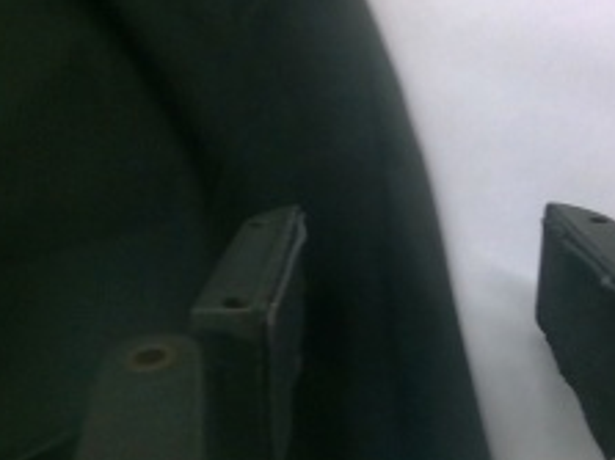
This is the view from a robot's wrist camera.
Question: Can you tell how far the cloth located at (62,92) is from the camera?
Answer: 186 mm

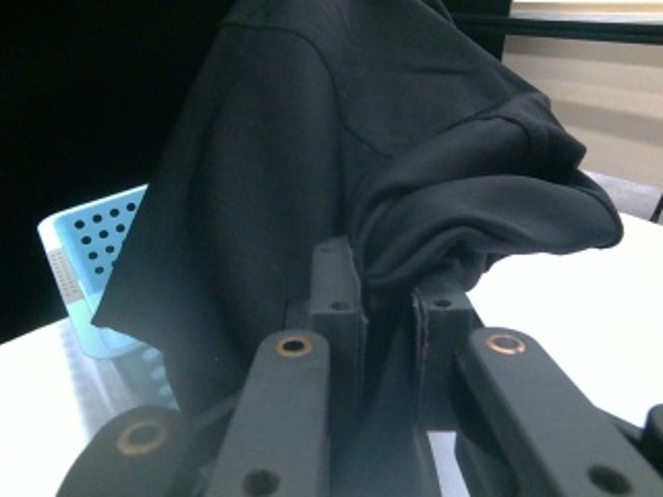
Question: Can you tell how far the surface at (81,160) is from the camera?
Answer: 920 mm

